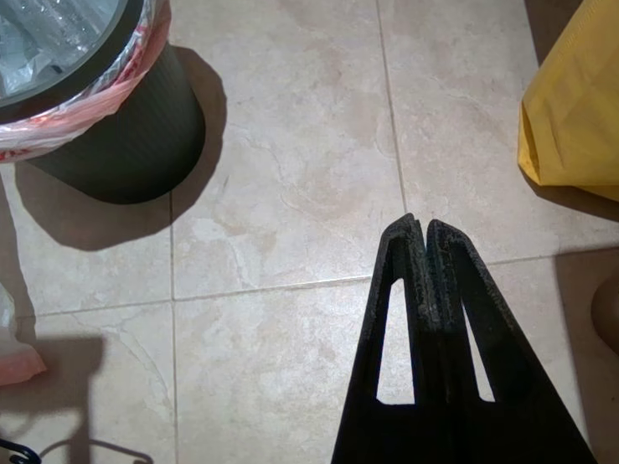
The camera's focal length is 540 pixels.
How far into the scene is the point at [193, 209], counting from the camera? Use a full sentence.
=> The image puts the point at [193, 209] at a depth of 73.7 cm.
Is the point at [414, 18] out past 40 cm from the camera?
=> yes
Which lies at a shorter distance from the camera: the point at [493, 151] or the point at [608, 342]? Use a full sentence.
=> Checking the point at [493, 151] against the point at [608, 342], the one with less depth is the point at [608, 342].
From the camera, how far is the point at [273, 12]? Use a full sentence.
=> The point at [273, 12] is at a depth of 80.3 cm.
